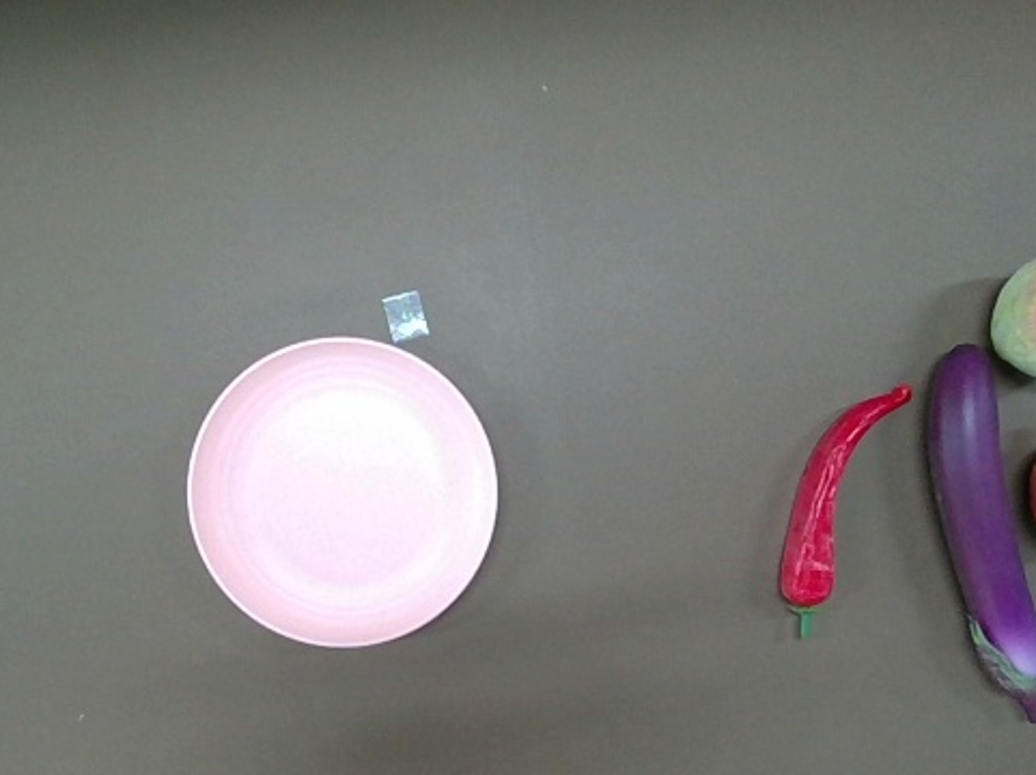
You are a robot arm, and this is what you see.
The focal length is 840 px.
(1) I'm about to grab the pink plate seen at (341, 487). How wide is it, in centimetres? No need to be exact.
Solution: 20 cm
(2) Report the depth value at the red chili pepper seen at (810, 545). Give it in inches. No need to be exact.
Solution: 21 in
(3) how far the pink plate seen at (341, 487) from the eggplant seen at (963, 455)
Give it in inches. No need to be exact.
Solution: 16 in
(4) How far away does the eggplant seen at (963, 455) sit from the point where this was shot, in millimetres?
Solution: 520 mm
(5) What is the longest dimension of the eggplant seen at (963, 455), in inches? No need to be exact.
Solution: 9 in
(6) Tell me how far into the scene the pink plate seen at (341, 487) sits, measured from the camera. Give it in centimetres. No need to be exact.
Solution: 55 cm
